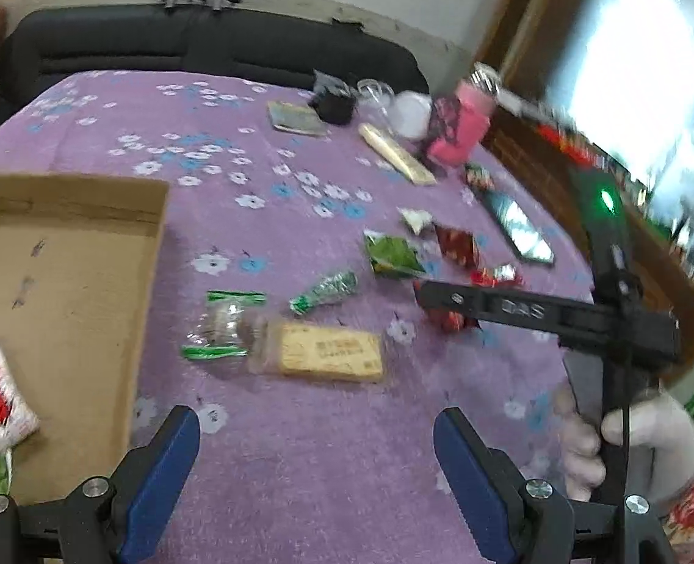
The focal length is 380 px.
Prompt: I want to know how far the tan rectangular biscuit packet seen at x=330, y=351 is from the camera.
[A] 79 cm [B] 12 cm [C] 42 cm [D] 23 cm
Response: D

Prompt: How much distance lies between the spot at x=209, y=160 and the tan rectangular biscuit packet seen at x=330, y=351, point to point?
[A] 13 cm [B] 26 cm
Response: B

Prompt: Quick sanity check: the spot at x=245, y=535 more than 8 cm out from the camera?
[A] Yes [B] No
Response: A

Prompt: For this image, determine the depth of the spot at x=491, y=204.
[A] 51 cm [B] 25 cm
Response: A

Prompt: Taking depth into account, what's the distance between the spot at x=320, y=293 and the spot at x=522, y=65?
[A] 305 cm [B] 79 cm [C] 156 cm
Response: C

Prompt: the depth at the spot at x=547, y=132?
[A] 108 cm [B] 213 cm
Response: A

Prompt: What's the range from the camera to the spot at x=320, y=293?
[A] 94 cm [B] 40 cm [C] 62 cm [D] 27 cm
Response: D

